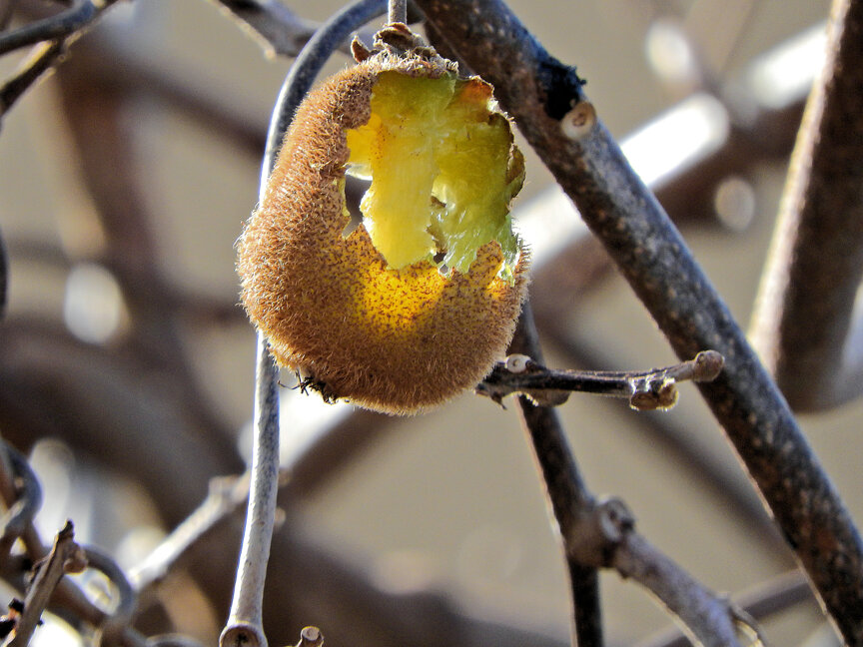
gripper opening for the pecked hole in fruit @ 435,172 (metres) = 0.027
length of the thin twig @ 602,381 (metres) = 0.035
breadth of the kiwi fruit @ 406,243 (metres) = 0.042
